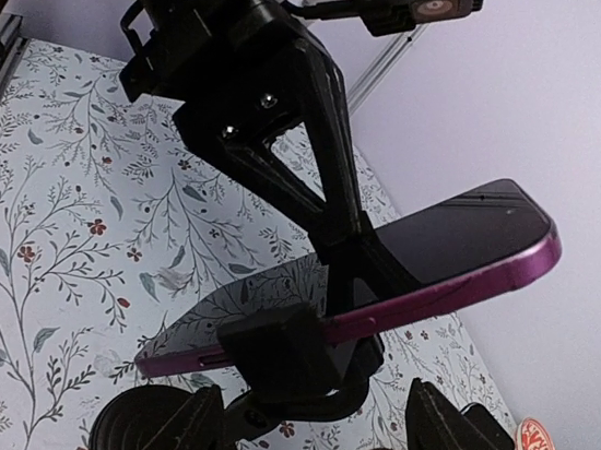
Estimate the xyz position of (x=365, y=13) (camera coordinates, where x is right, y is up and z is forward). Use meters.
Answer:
(0.025, 0.083, 0.128)

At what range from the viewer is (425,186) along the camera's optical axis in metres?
0.712

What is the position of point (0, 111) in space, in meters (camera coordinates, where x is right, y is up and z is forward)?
(-0.342, 0.124, 0.315)

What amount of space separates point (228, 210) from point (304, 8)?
33.1 centimetres

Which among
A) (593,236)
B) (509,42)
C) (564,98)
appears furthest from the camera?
(509,42)

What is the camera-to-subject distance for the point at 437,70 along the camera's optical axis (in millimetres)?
704

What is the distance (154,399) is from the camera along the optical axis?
0.792ft

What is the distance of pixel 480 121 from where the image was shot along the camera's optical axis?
0.630 metres

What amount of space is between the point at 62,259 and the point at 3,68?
0.307 m

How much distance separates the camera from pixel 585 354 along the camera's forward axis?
44.5cm

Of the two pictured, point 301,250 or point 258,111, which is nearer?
point 258,111

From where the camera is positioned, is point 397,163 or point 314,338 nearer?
point 314,338

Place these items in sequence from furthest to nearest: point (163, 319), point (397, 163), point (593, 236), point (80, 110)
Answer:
point (397, 163) > point (593, 236) > point (80, 110) > point (163, 319)

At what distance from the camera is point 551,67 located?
52.0cm

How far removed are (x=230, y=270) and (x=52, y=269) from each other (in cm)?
18.3

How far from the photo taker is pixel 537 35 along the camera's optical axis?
53.7 cm

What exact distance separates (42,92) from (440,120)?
0.694 m

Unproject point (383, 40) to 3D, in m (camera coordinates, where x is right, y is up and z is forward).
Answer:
(0.186, 0.418, 0.762)

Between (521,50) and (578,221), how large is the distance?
13.18 inches

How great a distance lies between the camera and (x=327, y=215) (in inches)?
5.74

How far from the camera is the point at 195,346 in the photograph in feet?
0.358

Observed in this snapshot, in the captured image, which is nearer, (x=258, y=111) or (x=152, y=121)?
(x=258, y=111)

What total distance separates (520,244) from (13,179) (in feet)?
1.291
